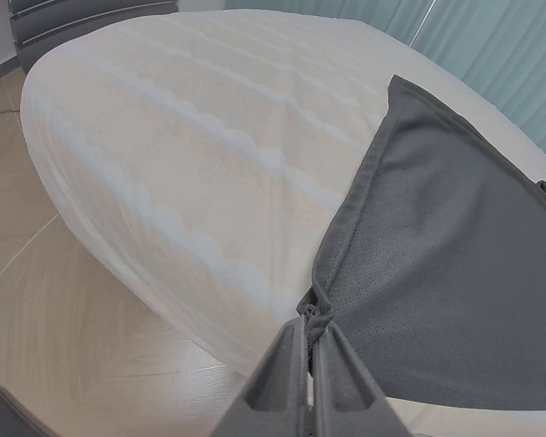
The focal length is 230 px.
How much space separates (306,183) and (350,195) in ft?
0.104

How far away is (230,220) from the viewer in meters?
0.133

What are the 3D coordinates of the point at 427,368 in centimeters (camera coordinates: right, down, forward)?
(8.7, 9.1, 10.0)

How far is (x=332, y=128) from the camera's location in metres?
0.198

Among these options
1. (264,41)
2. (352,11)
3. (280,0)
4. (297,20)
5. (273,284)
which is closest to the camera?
(273,284)

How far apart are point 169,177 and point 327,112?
16.3 centimetres

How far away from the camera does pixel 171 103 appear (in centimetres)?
17.2

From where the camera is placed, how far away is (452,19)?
79.5 cm

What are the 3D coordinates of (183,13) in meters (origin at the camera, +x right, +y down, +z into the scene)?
(-0.184, -0.372, 0.320)

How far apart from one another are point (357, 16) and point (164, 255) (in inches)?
72.08

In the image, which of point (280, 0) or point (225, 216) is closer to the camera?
point (225, 216)

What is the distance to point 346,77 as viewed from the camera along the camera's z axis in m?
0.285

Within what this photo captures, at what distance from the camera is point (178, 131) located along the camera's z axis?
0.158 metres

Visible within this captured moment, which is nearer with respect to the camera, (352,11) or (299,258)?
(299,258)

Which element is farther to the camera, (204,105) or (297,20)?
(297,20)

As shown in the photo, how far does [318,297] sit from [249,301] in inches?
1.47

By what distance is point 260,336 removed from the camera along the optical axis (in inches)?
4.97

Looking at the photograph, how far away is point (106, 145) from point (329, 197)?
17.0 cm

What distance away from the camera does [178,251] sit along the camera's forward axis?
131 mm

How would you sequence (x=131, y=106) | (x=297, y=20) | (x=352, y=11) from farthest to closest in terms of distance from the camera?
(x=352, y=11)
(x=297, y=20)
(x=131, y=106)

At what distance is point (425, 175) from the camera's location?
0.182m

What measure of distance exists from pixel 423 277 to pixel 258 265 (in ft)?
0.355

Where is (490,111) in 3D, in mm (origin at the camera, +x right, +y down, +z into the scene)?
(853, -430, 590)
